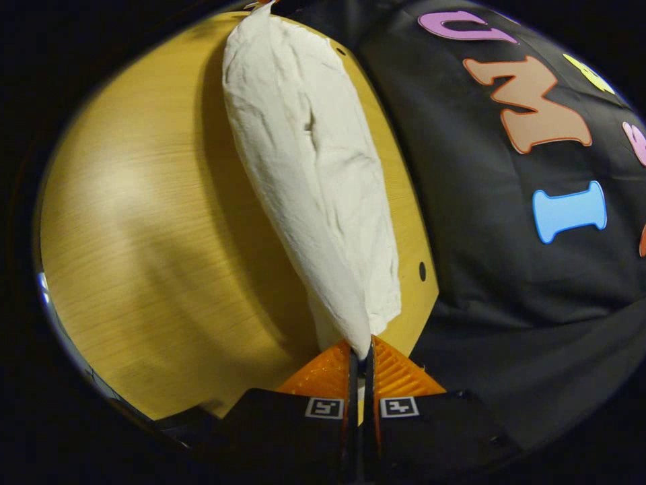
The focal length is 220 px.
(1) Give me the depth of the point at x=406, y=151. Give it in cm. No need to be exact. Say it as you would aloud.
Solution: Sixty centimetres
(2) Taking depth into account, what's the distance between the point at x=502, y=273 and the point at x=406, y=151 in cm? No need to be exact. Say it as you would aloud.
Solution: Fifty-five centimetres
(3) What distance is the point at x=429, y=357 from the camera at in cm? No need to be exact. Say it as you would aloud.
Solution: Sixty-three centimetres
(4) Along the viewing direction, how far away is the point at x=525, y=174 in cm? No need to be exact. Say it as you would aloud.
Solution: Thirty-eight centimetres
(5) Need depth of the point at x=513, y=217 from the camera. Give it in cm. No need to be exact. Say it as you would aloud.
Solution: Forty-four centimetres
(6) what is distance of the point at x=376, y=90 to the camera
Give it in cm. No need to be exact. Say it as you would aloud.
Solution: Fifty-six centimetres
